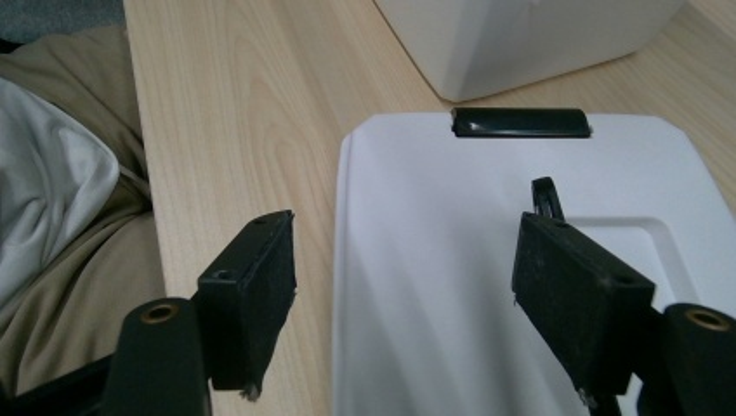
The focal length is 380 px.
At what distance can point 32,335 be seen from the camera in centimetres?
23.1

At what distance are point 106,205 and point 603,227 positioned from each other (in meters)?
0.34

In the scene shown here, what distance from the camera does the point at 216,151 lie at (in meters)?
0.21

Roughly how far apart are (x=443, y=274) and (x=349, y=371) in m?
0.05

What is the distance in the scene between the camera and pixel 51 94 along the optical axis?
322 millimetres

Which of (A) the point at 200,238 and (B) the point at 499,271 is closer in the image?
(B) the point at 499,271

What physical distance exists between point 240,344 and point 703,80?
31.8 cm

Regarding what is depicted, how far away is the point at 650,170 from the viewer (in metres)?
0.17

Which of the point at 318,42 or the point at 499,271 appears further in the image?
the point at 318,42

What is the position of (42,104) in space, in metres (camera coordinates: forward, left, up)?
(0.306, 0.265, 0.084)

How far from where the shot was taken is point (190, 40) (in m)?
0.24

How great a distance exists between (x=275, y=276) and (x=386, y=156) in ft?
0.34

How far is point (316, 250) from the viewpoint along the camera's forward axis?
0.18 meters

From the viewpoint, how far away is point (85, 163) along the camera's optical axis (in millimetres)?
293

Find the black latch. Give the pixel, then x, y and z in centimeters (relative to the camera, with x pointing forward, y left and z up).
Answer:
(519, 123), at (18.1, -7.3, 4.0)

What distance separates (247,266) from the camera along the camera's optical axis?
0.07 metres

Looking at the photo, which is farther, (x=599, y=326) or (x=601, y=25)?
(x=601, y=25)

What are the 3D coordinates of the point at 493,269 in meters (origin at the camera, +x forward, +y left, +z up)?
(0.152, -0.051, -0.025)
